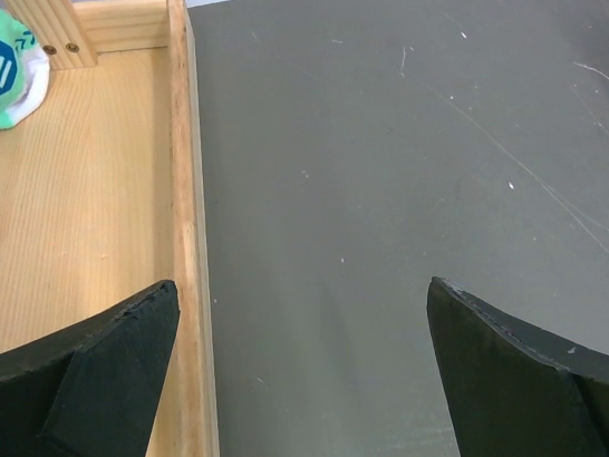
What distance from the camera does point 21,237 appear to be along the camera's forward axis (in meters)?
0.349

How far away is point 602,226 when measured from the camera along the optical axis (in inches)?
14.64

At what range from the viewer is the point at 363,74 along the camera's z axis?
17.30 inches

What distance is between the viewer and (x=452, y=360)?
12.4 centimetres

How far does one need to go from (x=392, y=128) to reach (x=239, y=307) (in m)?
0.217

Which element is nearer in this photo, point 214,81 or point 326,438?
point 326,438

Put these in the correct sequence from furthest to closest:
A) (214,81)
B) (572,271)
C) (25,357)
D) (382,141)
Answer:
(214,81) → (382,141) → (572,271) → (25,357)

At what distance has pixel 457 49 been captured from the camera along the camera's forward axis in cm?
45.8

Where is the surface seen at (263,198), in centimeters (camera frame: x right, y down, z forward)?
(-3.5, -2.5, 37.4)

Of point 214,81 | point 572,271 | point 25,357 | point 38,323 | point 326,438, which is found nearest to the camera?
point 25,357

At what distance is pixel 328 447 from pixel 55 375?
0.256 meters

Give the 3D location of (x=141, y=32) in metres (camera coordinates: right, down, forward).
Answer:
(-0.159, -0.191, 0.421)

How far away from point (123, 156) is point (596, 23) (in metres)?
0.517

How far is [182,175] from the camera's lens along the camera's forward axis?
12.83 inches

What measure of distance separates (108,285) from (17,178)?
13.7 centimetres

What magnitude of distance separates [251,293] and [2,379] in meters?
0.273

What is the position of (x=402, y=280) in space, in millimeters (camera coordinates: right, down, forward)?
(77, 41, 346)

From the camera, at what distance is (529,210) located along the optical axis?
1.237 feet

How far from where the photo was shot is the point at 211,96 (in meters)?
0.422

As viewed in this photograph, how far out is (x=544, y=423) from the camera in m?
0.077

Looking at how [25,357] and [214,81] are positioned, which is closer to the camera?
[25,357]

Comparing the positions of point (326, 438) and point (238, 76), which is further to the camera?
point (238, 76)

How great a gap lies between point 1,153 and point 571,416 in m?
0.455
